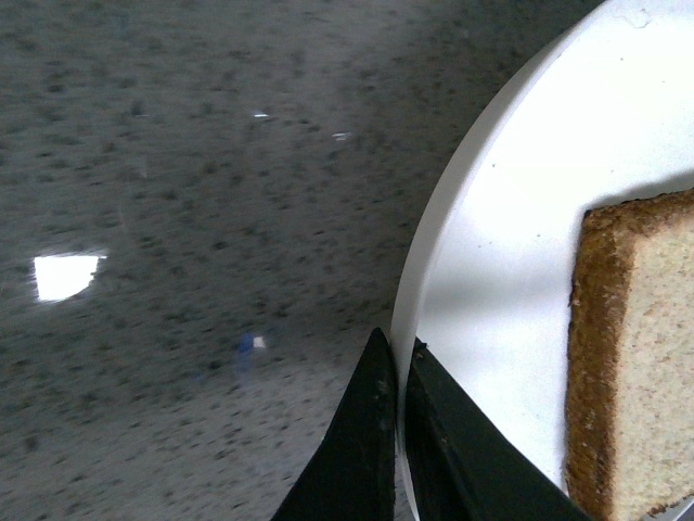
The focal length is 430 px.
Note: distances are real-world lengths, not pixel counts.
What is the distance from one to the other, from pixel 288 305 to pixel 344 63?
2.39 inches

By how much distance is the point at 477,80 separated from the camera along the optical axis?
0.121 metres

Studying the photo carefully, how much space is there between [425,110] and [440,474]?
89mm

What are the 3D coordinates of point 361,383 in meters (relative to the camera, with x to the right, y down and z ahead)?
(0.003, 0.021, 0.079)

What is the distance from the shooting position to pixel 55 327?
92mm

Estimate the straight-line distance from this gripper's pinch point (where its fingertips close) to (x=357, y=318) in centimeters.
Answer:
2.1

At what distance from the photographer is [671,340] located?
0.126 metres

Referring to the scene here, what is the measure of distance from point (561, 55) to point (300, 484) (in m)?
0.085

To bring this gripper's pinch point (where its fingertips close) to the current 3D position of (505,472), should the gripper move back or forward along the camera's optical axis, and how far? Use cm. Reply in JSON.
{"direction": "back", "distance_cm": 4.1}

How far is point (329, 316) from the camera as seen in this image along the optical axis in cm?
11.8

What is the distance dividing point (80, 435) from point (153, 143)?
2.68 inches

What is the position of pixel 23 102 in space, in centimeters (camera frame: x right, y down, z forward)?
(-6.0, -3.1, 8.0)

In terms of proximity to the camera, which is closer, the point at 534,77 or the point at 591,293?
the point at 534,77

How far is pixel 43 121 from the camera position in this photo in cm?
8.2

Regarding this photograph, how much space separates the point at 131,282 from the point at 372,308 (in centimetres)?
6.2

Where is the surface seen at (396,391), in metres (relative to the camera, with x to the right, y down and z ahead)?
(0.009, 0.023, 0.081)

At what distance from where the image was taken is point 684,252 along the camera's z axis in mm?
119

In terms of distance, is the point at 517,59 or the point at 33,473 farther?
the point at 517,59

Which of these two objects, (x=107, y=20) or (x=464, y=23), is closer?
(x=107, y=20)

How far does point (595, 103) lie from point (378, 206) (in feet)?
0.197

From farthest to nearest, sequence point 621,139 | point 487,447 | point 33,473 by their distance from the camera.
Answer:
1. point 621,139
2. point 33,473
3. point 487,447

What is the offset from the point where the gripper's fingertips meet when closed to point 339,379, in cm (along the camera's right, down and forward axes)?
(-1.2, 1.4, 2.1)

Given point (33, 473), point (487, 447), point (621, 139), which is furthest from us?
point (621, 139)

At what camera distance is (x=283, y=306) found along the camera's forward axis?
0.364 feet

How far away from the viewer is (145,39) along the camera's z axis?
85mm

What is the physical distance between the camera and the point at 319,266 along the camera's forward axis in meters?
0.113

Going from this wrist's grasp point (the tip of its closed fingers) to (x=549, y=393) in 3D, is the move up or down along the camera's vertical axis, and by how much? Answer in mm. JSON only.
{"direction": "down", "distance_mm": 19}
